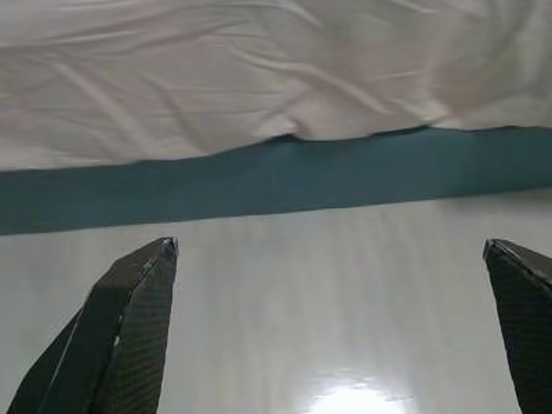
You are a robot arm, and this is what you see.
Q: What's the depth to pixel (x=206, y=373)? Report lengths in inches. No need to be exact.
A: 29 inches
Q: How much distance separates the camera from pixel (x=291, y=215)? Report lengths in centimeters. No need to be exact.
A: 84 centimeters
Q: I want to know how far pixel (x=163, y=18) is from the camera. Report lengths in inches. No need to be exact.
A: 18 inches
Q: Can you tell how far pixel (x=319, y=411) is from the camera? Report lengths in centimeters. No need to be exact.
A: 72 centimeters
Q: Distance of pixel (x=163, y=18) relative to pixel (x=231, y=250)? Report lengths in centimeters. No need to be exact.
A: 41 centimeters
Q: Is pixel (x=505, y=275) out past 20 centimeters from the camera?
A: No
